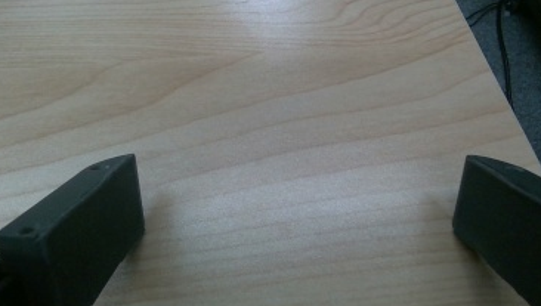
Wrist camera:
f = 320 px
**Question:** Let me know the depth of the surface at (x=173, y=166).
a. 17.1cm b. 10.6cm
**Answer:** b

**Question:** Does the camera see the surface at (x=448, y=229) from a shorter distance than the surface at (x=127, y=201)?
a. Yes b. No
**Answer:** b

**Question:** Who's closer to the camera, the surface at (x=413, y=85) or the surface at (x=478, y=234)?
a. the surface at (x=413, y=85) b. the surface at (x=478, y=234)
**Answer:** b

**Question:** Is the gap between the camera and the surface at (x=59, y=25) smaller than 30cm?
a. No b. Yes
**Answer:** b

